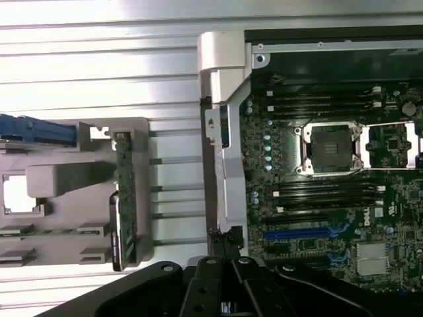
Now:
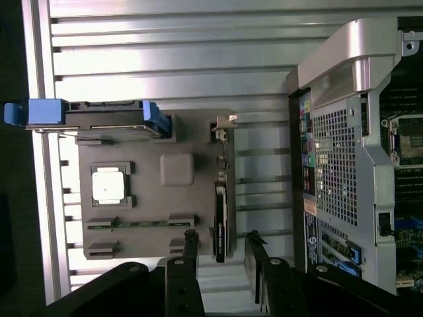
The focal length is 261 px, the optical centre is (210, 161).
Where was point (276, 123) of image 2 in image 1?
[192, 131]
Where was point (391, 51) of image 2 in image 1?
[239, 63]
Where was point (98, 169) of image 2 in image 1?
[10, 177]
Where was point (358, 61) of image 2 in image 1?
[213, 73]
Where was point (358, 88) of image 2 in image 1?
[214, 100]
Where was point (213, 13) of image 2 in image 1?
[128, 22]
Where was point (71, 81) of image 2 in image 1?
out of view
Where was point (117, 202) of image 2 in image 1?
[30, 210]
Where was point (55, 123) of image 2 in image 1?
out of view
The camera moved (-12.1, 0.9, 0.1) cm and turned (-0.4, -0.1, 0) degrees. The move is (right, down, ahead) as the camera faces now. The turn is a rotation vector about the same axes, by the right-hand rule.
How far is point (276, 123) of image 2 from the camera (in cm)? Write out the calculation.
Match in image 1: (192, 131)
Lens distortion: small
With the camera's turn undone = (192, 131) rotated by (0.4, 0.1, 0) degrees = (192, 129)
Shift in x = 192 - 276 = -84 px
Pixels from centre = 192 - 210 = -18 px
Depth = (focal length * move right - pixels from centre * move ahead) / shift = (261 * (-12.1) - (-18) * 0.1) / (-84) = (-3158.1 - (-1.8)) / (-84) = -3156.3 / (-84) = 37.6 cm
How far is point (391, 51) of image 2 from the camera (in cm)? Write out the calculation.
Match in image 1: (239, 63)
Lens distortion: small
With the camera's turn undone = (239, 63) rotated by (0.4, 0.1, 0) degrees = (240, 61)
Shift in x = 240 - 391 = -151 px
Pixels from centre = 240 - 210 = 30 px
Depth = (focal length * move right - pixels from centre * move ahead) / shift = (261 * (-12.1) - 30 * 0.1) / (-151) = (-3158.1 - 3) / (-151) = -3161.1 / (-151) = 20.9 cm
